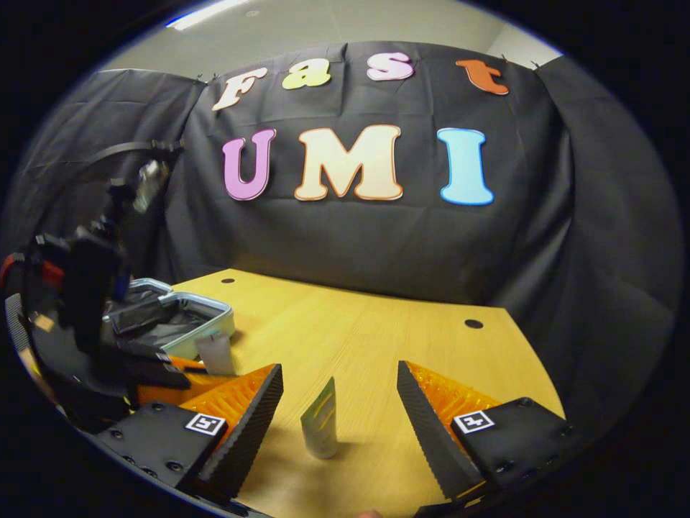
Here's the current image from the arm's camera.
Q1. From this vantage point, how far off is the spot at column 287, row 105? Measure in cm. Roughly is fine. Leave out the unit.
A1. 71

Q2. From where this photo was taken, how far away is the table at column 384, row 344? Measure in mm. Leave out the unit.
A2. 461

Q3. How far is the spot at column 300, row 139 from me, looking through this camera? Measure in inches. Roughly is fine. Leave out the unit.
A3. 29

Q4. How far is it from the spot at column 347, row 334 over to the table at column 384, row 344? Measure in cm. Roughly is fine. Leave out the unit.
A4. 9

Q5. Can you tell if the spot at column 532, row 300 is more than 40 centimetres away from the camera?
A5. Yes.

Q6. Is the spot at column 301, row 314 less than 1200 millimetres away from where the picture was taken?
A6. Yes.

